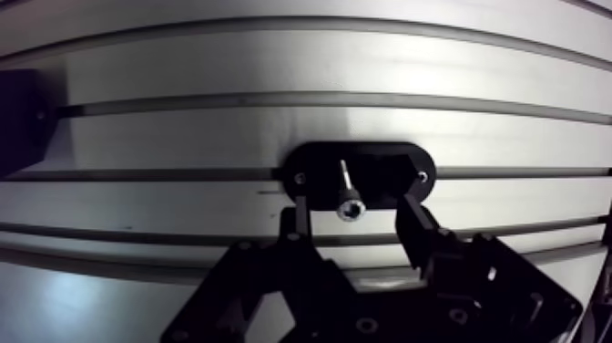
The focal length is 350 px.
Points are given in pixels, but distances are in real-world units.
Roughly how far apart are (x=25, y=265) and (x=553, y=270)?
49.1cm

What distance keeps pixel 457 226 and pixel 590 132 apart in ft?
0.53

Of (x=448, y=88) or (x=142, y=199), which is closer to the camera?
(x=448, y=88)

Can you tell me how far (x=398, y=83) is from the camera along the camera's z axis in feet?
0.71

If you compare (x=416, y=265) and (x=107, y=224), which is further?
(x=107, y=224)

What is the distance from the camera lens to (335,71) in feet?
0.71

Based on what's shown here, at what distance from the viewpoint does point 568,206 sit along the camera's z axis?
24.4 centimetres

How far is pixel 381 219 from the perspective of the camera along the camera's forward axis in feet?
0.80

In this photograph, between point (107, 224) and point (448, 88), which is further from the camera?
point (107, 224)

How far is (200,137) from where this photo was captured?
0.748 feet

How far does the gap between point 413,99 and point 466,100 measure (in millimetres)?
43

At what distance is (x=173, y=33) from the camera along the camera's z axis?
213 millimetres

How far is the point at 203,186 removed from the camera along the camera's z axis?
237mm

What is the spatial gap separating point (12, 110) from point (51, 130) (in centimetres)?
3.8

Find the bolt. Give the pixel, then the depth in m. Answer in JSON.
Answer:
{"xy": [346, 187], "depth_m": 0.192}

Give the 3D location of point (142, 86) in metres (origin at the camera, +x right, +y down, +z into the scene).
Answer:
(-0.102, -0.061, 0.218)

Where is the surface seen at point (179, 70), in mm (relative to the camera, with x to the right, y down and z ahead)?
(-75, -69, 215)

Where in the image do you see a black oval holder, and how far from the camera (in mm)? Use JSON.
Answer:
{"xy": [387, 164], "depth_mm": 219}

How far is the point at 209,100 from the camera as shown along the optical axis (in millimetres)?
227
